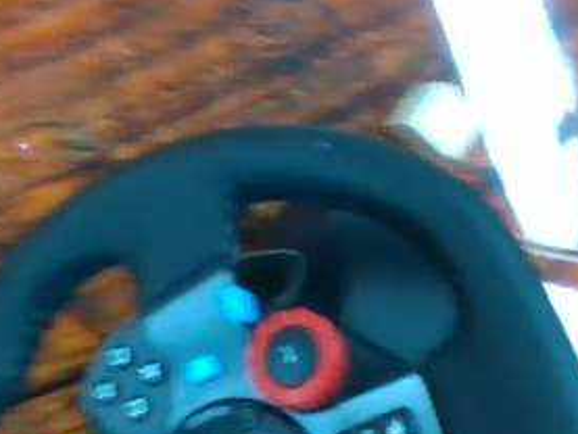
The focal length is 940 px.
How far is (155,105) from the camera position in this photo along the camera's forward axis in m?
0.511

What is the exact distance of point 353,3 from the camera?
51.0cm

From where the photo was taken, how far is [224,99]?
51.2 cm

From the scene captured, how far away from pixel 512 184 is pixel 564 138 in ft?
0.125

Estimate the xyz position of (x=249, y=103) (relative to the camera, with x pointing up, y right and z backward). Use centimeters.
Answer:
(6.2, -2.2, -51.2)

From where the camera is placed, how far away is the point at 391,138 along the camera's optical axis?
20.34 inches

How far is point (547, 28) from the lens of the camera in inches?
20.26

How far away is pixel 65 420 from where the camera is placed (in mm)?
523

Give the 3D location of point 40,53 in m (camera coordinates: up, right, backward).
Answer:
(0.088, -0.133, -0.506)

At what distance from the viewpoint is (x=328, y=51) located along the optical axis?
512 mm

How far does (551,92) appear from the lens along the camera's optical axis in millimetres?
517

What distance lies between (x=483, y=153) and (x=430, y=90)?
0.045 m

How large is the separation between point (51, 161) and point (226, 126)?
9.7 cm

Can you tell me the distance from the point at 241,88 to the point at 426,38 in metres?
0.105

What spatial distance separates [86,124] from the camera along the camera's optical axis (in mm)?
510

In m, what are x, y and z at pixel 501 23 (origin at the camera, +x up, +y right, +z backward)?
(0.105, 0.116, -0.514)

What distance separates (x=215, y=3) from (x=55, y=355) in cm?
21.1

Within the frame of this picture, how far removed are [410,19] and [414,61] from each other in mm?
23
